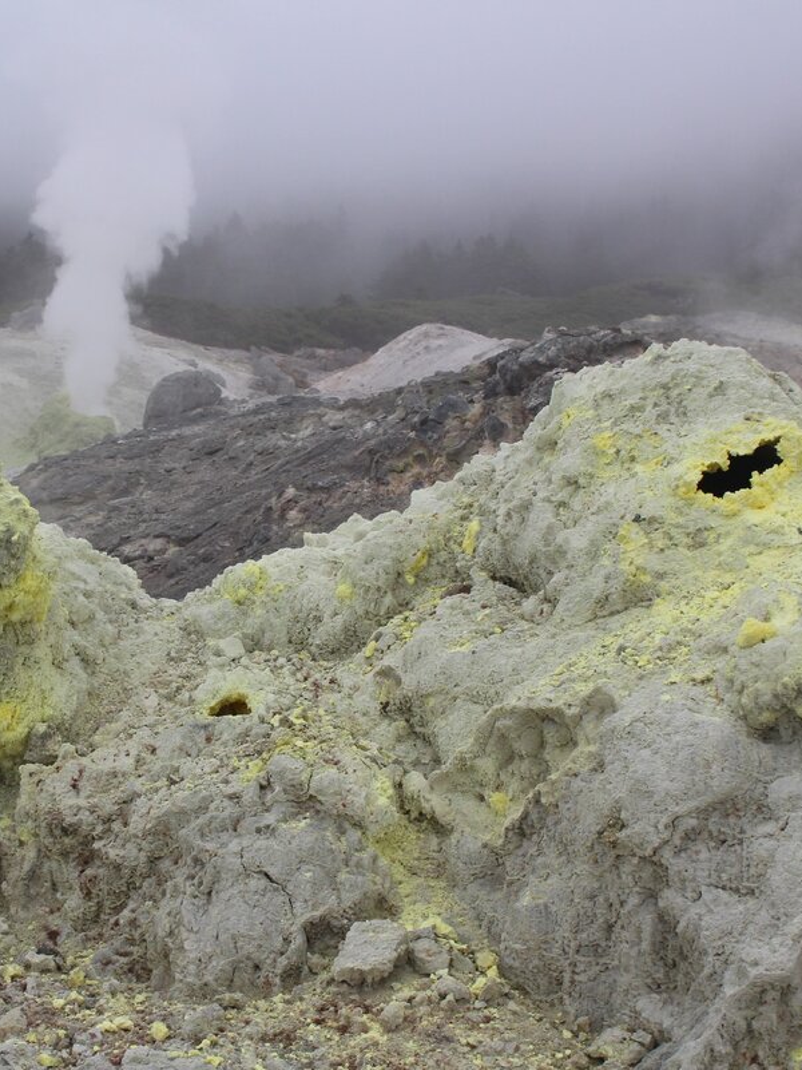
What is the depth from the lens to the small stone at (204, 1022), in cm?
396.4
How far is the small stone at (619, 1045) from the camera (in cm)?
361.5
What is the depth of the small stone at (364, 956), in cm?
407.8
